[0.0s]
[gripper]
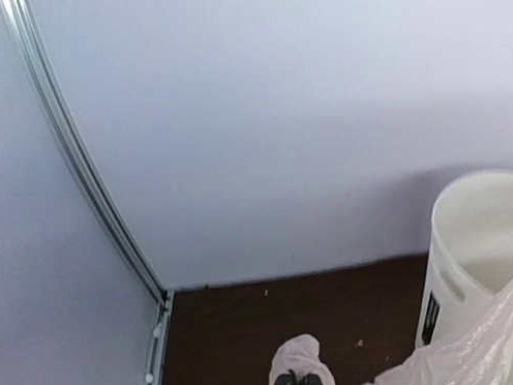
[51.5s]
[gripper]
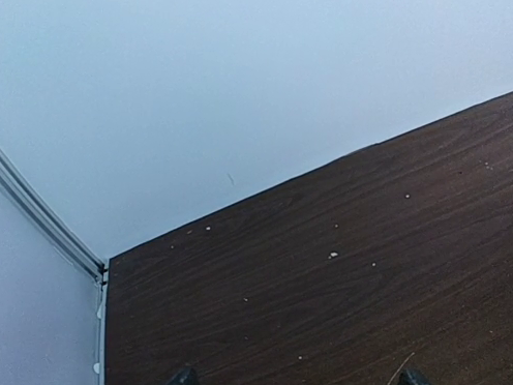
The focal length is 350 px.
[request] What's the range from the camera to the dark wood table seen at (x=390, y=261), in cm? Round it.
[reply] I'd say 40 cm.
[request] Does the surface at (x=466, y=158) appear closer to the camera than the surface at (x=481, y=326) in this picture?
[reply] no
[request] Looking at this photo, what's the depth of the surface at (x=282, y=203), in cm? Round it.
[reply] That's 54 cm.
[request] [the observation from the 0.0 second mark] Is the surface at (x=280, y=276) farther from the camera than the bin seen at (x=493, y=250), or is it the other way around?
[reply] I'd go with the surface at (x=280, y=276).
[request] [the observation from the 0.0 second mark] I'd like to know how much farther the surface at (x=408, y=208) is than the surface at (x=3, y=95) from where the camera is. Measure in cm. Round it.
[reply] Depth difference is 23 cm.
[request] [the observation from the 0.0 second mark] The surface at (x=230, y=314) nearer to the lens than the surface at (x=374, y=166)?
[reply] no
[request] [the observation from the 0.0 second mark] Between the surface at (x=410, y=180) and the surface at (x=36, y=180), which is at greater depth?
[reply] My answer is the surface at (x=410, y=180).
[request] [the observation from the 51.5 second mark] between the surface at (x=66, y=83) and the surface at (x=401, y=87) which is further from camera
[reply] the surface at (x=401, y=87)
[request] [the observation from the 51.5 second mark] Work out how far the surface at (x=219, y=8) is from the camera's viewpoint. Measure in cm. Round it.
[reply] 41 cm or so.
